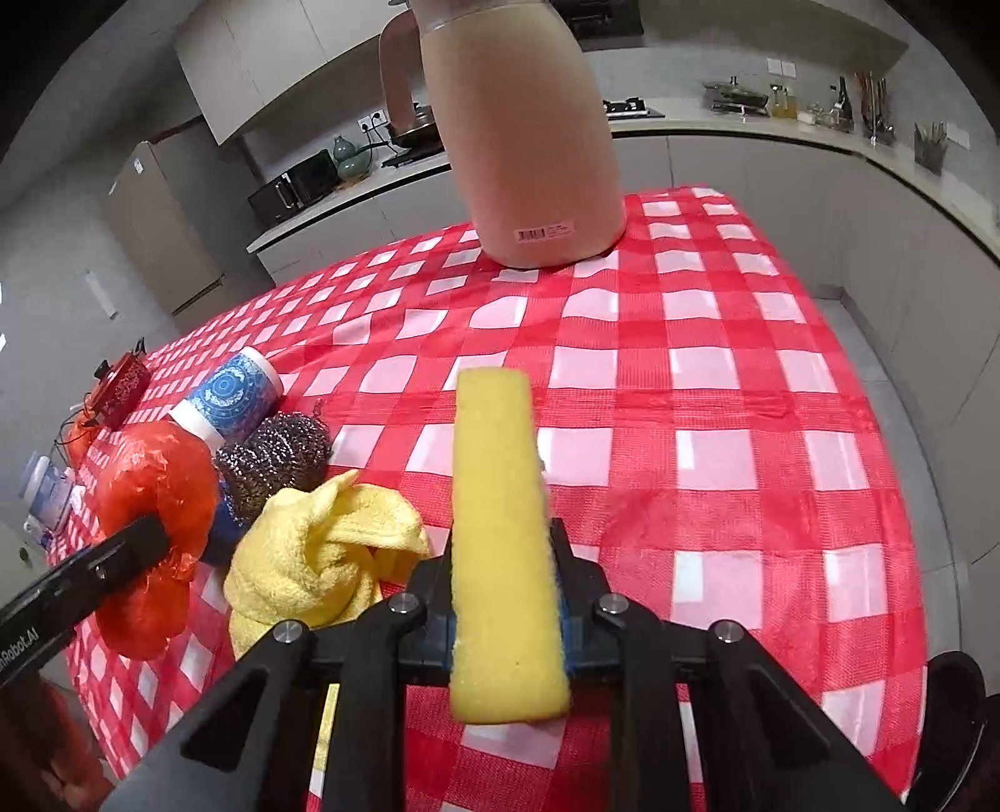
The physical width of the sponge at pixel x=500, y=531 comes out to 2 centimetres.
